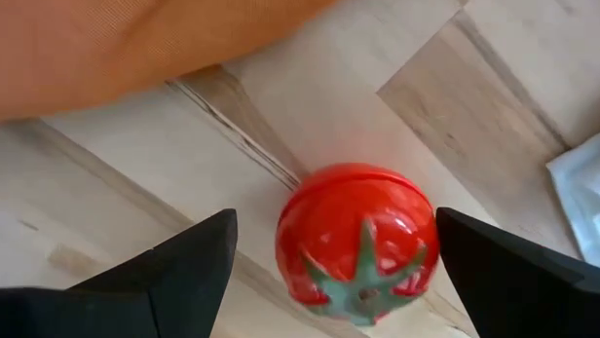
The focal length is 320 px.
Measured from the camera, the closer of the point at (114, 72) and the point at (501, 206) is the point at (114, 72).
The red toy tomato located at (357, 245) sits 0.088 m from the camera.
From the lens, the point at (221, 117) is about 0.117 m away.
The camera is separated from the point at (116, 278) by 0.062 m.
